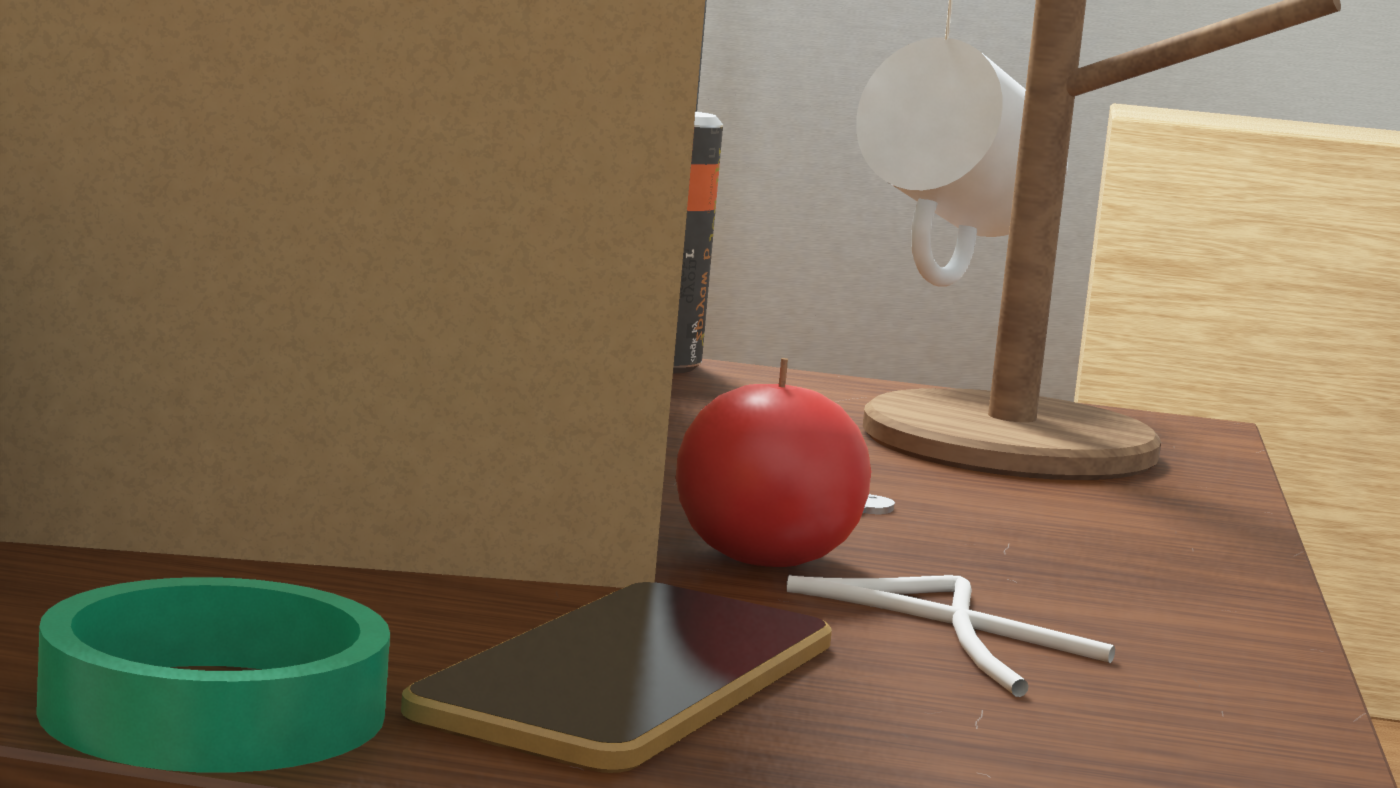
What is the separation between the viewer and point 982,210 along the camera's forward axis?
1133mm

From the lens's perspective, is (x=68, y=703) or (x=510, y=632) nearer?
(x=68, y=703)

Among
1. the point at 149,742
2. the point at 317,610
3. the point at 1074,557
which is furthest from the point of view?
the point at 1074,557

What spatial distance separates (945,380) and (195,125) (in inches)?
152.95

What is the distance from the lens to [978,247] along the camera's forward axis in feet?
14.78

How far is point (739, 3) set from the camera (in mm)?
4225

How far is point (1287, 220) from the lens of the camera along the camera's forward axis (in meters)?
2.61

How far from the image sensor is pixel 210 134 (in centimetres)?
71.8

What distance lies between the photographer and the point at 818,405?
780 mm

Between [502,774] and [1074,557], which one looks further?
[1074,557]

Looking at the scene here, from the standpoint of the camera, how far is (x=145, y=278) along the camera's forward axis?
28.57 inches

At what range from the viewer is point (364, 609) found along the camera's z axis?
2.035 feet

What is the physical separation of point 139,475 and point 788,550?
222 millimetres

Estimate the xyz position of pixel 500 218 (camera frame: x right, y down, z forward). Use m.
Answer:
(-0.065, -0.058, 0.726)

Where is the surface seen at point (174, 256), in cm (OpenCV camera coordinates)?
(-17.2, -4.5, 72.5)

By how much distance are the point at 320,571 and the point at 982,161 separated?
470mm

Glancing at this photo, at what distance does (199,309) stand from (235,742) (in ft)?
0.70
